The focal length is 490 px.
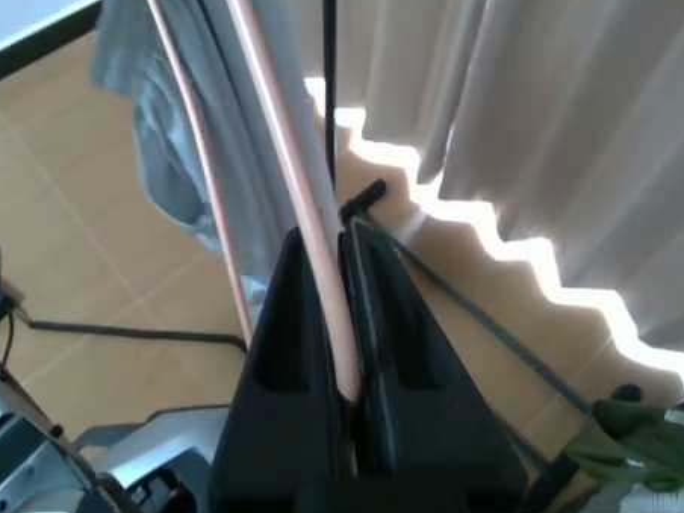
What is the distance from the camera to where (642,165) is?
0.838 meters

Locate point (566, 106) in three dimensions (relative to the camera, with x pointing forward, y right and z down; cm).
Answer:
(81.3, 35.4, -23.8)

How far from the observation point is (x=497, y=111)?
949 millimetres

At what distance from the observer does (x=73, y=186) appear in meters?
1.311

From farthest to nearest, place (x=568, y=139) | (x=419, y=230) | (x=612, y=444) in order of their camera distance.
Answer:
1. (x=419, y=230)
2. (x=568, y=139)
3. (x=612, y=444)

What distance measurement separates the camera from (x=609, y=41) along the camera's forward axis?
705 millimetres

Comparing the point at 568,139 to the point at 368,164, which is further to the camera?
the point at 368,164

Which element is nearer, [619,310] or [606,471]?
[606,471]

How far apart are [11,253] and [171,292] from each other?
47.3 cm

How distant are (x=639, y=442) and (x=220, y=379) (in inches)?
30.30

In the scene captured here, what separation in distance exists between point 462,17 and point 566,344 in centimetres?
67.9

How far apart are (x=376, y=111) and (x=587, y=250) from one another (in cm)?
54.6

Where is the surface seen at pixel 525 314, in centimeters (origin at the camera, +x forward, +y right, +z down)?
(110.3, 39.4, 12.4)

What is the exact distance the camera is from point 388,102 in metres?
1.126

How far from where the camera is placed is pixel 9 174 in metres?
1.339

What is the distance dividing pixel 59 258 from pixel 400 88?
3.069 feet

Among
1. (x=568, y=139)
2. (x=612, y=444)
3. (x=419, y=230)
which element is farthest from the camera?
(x=419, y=230)

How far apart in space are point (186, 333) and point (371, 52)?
2.432 ft

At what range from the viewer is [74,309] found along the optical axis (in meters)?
1.144

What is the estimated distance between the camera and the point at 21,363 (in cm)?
108.0

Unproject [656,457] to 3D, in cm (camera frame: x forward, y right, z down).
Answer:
(56.5, 34.1, 22.0)

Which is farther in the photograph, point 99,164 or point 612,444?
point 99,164

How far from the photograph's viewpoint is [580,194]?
0.976m
